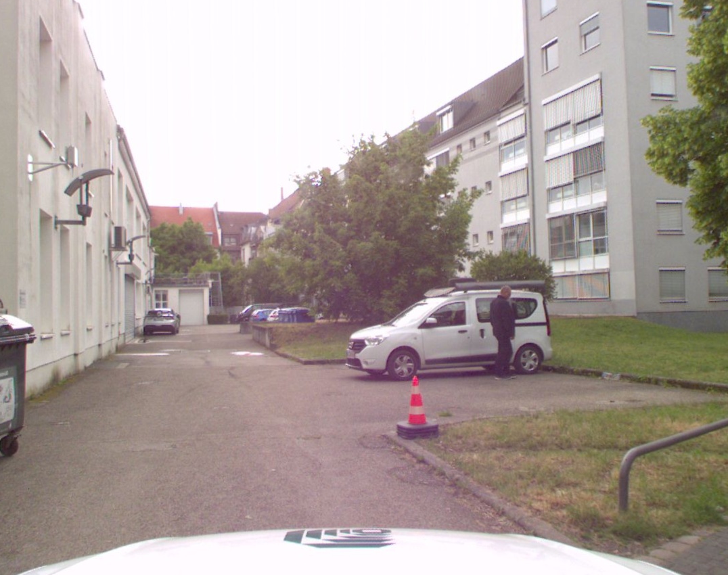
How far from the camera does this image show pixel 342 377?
14314 millimetres

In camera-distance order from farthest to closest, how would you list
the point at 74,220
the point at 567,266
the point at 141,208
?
the point at 141,208
the point at 567,266
the point at 74,220

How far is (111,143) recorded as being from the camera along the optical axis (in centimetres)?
2259

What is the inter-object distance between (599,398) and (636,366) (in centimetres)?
490

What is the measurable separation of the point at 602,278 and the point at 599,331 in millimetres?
7869

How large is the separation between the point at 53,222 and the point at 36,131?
2.38 meters

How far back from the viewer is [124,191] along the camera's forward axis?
2972 centimetres

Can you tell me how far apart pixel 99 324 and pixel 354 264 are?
9.94m

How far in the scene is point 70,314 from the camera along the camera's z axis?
14.4 m

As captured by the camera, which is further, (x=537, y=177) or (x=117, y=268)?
(x=537, y=177)

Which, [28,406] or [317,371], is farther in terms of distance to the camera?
[317,371]

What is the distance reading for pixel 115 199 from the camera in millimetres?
24322

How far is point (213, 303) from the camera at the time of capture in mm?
77656

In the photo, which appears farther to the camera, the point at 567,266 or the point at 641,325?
the point at 567,266

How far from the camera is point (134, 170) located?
105 feet

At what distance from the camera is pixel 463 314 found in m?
13.8

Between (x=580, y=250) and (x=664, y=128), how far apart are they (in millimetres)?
16965

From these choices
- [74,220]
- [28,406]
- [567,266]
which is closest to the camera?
[28,406]

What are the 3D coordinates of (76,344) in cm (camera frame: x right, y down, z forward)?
(-673, 132, 1491)

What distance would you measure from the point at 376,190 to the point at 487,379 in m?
13.5

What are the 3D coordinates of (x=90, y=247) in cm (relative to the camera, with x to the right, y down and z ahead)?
(-754, -109, 1755)

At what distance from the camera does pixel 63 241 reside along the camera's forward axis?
47.2ft

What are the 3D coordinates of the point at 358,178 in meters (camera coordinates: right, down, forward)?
(-0.27, -3.82, 23.41)
